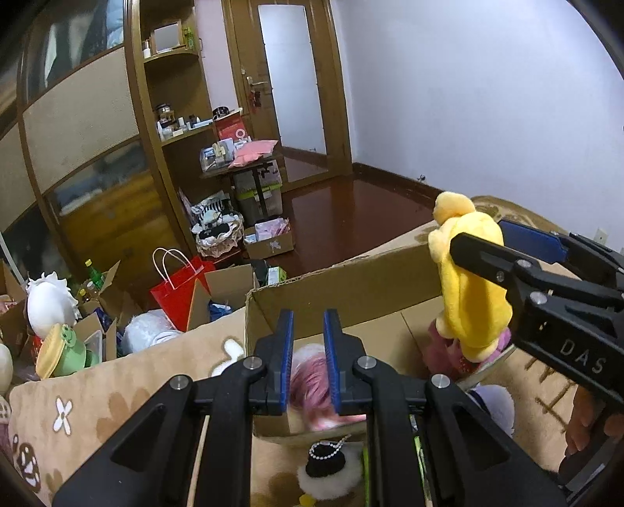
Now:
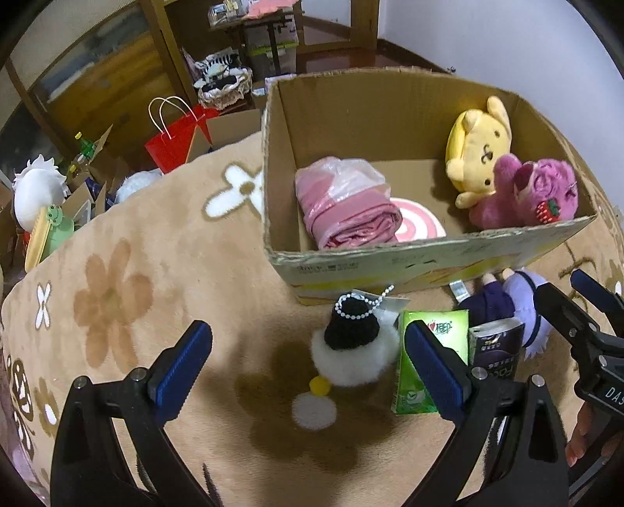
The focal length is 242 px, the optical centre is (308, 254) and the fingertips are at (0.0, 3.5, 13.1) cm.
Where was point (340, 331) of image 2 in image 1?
[315, 466]
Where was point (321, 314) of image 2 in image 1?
[302, 455]
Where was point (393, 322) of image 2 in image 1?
[356, 456]
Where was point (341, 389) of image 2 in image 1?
[321, 501]
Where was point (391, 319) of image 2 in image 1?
[354, 454]
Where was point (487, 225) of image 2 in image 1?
[431, 370]
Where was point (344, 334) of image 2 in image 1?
[318, 468]
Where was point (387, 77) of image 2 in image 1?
[337, 271]
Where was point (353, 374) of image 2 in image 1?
[327, 491]
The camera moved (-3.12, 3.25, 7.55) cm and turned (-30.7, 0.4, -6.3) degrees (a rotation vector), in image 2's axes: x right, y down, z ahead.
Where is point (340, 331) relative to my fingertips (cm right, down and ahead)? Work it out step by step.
Match in image 1: (315, 466)
Lens distortion: too large to triangulate
Depth ≈ 14.7 cm
Right of the camera ≈ 2.0 cm
Down from the camera ≈ 4.9 cm
Offset = (right, down, depth) - fingertips = (2.0, 4.9, 14.7) - (0.0, 3.5, 13.1) = (2.0, 1.4, 1.6) cm
Between the fingers? maybe
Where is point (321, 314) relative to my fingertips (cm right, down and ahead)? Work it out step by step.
Match in image 1: (302, 455)
Lens distortion: too large to triangulate
Depth ≈ 18.4 cm
Right of the camera = (x - centre x) * depth / focal length = (321 - 308) * 18.4 / 242 = 1.0 cm
Down from the camera = (y - centre y) * depth / focal length = (314 - 254) * 18.4 / 242 = 4.6 cm
Offset = (right, down, depth) - fingertips = (1.0, 4.6, 18.4) - (0.0, 3.5, 13.1) = (1.0, 1.1, 5.3) cm
Between the fingers? no
